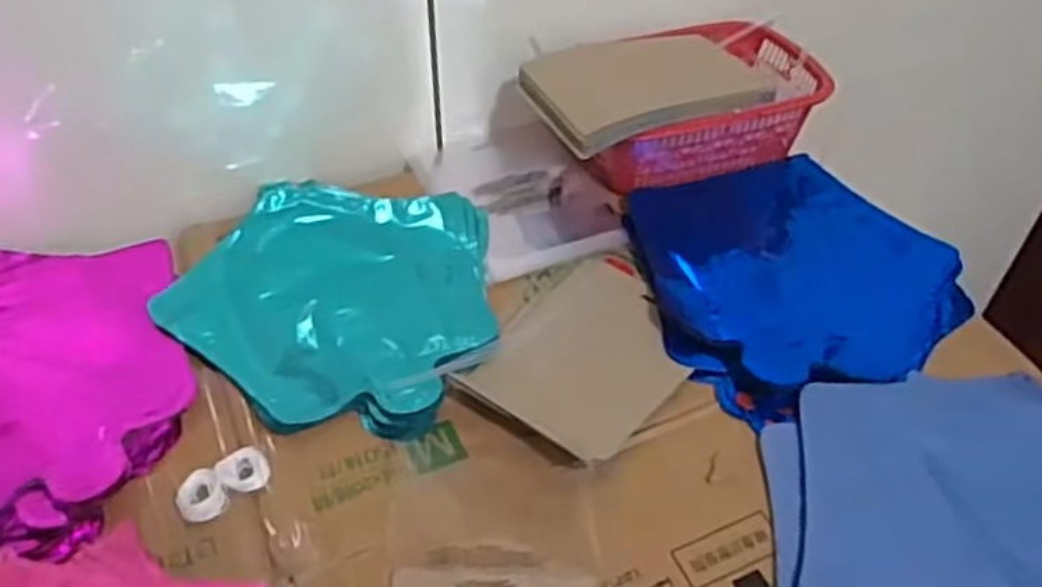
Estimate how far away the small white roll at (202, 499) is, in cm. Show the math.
Edges: (178, 510), (222, 485)
Physical size ≈ 3.0 cm
Apparent size = √((222 − 178)² + (510 − 485)²) = 51 px
Focal length ≈ 890 px
Depth = focal length × physical size ÷ apparent size = 890 × 3.0 ÷ 51 = 52.4 cm
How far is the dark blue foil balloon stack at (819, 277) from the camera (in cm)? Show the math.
Edges: (666, 352), (958, 252)
Physical size ≈ 23.2 cm
Apparent size = √((958 − 666)² + (352 − 252)²) = 309 px
Depth = focal length × physical size ÷ apparent size = 890 × 23.2 ÷ 309 = 66.8 cm
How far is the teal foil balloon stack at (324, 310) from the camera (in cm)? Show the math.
Edges: (149, 312), (493, 312)
Physical size ≈ 24.5 cm
Apparent size = 493 − 149 = 344 px
Depth = focal length × physical size ÷ apparent size = 890 × 24.5 ÷ 344 = 63.4 cm
